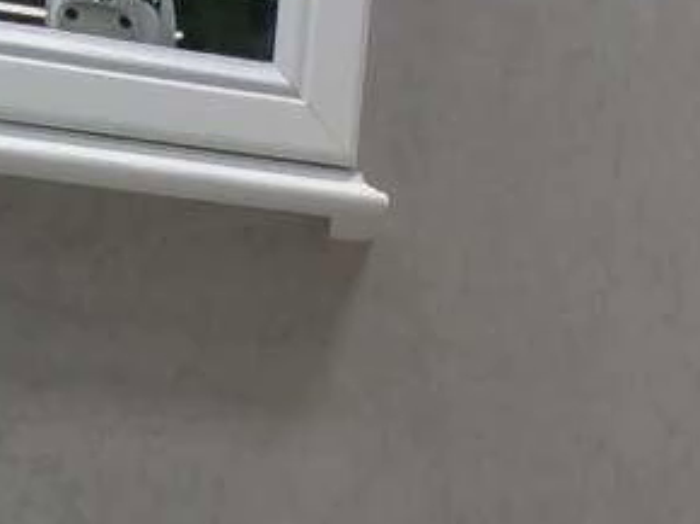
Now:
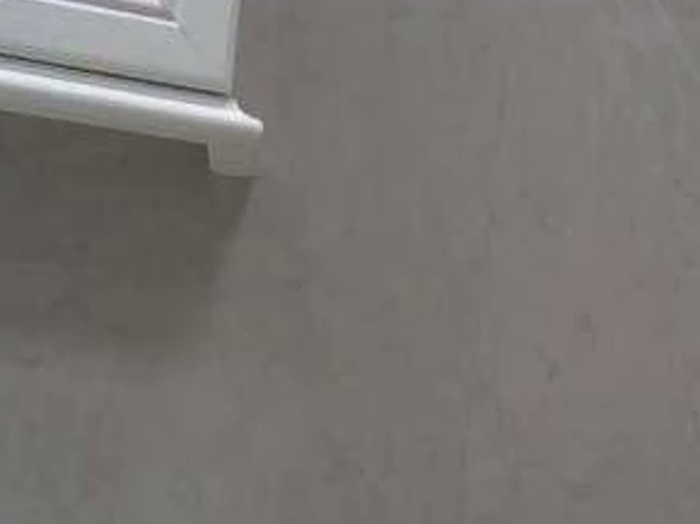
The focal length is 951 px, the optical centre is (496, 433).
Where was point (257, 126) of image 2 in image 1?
[383, 199]
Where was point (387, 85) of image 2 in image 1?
[502, 145]
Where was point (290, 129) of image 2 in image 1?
[411, 193]
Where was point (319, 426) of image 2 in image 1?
[437, 488]
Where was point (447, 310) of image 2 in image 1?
[564, 368]
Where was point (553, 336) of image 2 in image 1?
[672, 392]
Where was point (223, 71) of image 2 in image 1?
[348, 145]
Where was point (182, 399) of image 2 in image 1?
[302, 464]
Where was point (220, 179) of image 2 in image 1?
[339, 246]
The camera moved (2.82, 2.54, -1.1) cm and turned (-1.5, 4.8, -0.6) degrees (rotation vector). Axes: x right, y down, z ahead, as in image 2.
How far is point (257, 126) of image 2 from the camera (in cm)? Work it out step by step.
Same point in image 1: (383, 199)
Lens distortion: small
Corrected for the turn = (383, 199) rotated by (1.5, -4.8, 0.6) degrees = (303, 167)
Disparity in x = 303 - 257 = 46 px
Pixels from centre = 303 - 496 = -193 px
Depth = (focal length * move right - pixels from centre * move ahead) / disparity = (951 * 2.82 - (-193) * (-1.1)) / 46 = (2681.82 - 212.3) / 46 = 2469.52 / 46 = 53.7 cm
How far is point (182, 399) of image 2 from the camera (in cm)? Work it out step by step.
Same point in image 1: (302, 464)
Lens distortion: small
Corrected for the turn = (302, 464) rotated by (1.5, -4.8, 0.6) degrees = (217, 437)
Disparity in y = 437 - 399 = 38 px
Pixels from centre = 437 - 433 = 4 px
Depth = (focal length * move down - pixels from centre * move ahead) / disparity = (951 * 2.54 - 4 * (-1.1)) / 38 = (2415.54 - (-4.4)) / 38 = 2419.94 / 38 = 63.7 cm
